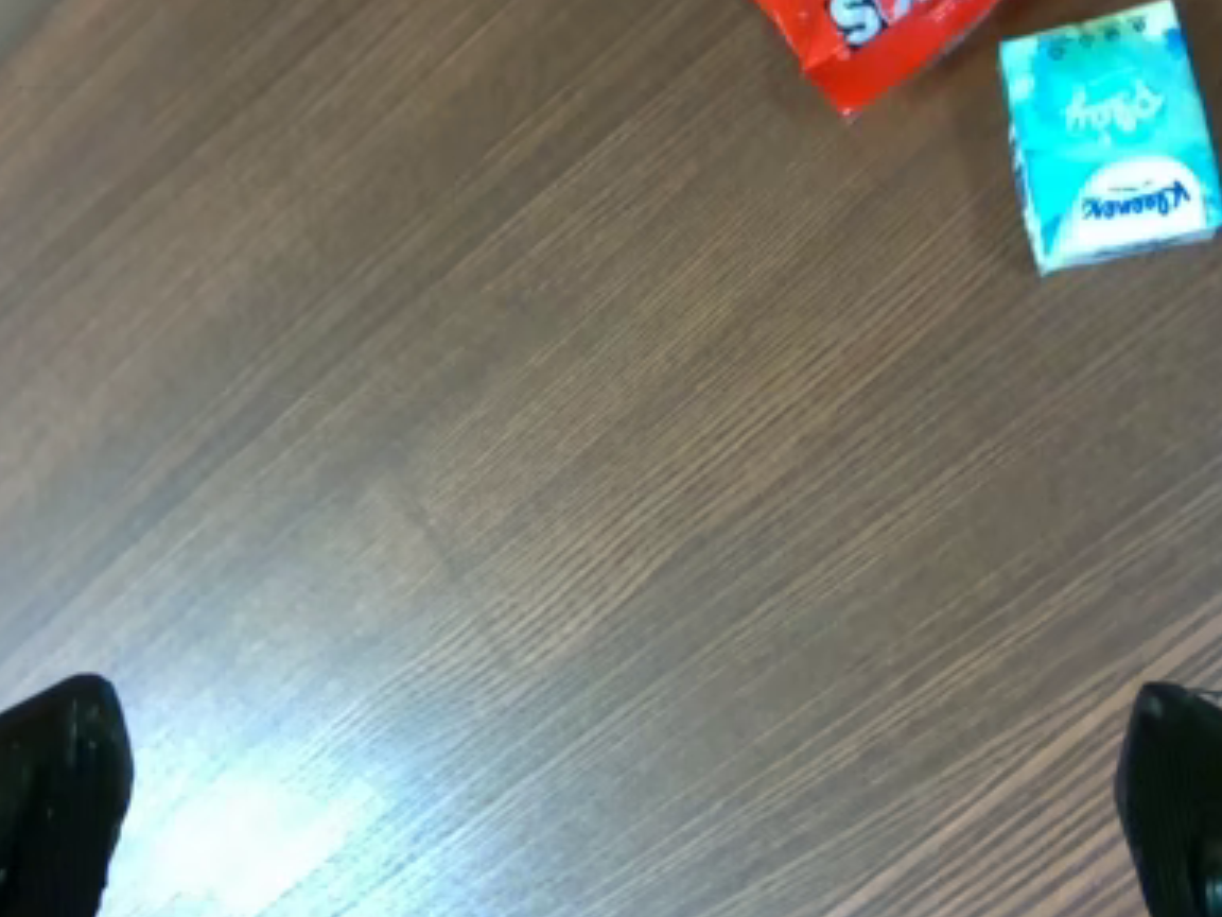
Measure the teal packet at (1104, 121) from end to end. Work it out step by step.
Real size ≈ 7.4 cm
Endpoints: (1082, 22), (1135, 252)
Apparent size = √((1135 - 1082)² + (252 - 22)²) = 236 px
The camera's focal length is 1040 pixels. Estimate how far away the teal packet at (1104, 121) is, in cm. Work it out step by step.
Depth = focal length × real size / apparent size = 1040 × 7.4 / 236 = 32.6 cm
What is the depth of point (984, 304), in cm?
34.7
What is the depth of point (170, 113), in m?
0.463
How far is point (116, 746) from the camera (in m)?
0.095
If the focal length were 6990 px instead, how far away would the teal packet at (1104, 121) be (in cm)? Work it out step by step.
Depth = focal length × real size / apparent size = 6990 × 7.4 / 236 = 219.2 cm
